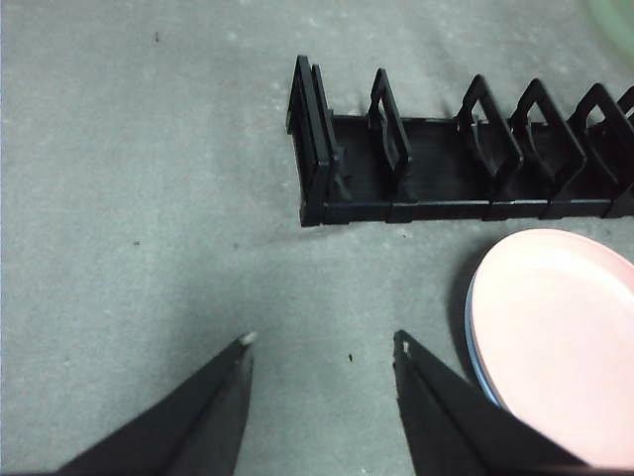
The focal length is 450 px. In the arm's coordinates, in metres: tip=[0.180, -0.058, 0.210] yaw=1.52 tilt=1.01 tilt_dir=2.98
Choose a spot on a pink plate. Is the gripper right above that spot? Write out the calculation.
Pink plate: pixel (565, 328)
Spot straight below the gripper: (270, 472)
Gap right in the picture ≈ 0.228 m
Gap up in the picture ≈ 0.110 m
Picture right, in the arm's axes = (cos(yaw), sin(yaw)) = (cos(1.52), sin(1.52)) = (0.051, 0.999)
Picture up, in the arm's axes = (-sin(yaw), cos(yaw)) = (-0.999, 0.051)
Move = gap right · picture right + gap up · picture up = 0.228 · (0.051, 0.999) + 0.110 · (-0.999, 0.051) = (-0.098, 0.233) m
Goal = tip + move = (0.180, -0.058) + (-0.098, 0.233) = (0.082, 0.175) m
Distance to move = √((-0.098)² + 0.233²) = 0.253 m
Lined up (within 0.02 m)? 0.253 ≥ 0.02, so no
